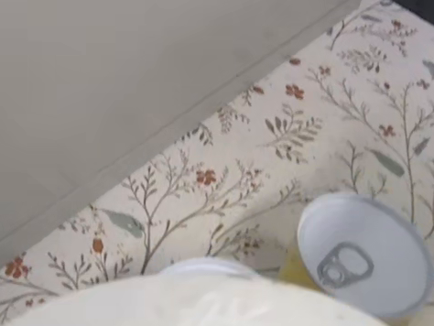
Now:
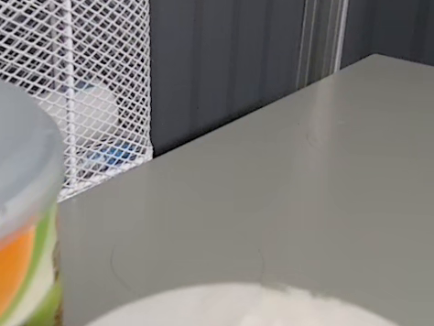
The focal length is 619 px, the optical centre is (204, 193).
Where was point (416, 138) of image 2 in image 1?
out of view
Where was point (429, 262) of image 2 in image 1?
out of view
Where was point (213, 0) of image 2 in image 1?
out of view
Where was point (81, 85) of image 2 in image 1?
out of view
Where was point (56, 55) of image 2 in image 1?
out of view
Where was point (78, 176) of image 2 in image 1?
out of view
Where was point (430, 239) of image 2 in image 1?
out of view
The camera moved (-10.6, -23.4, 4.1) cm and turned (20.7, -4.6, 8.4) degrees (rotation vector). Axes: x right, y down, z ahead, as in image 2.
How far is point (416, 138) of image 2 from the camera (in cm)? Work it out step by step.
In image 1: out of view, so can't triangulate
Estimated depth ≈ 36.5 cm
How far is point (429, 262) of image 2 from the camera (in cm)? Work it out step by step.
In image 1: out of view, so can't triangulate
Estimated depth ≈ 24.7 cm
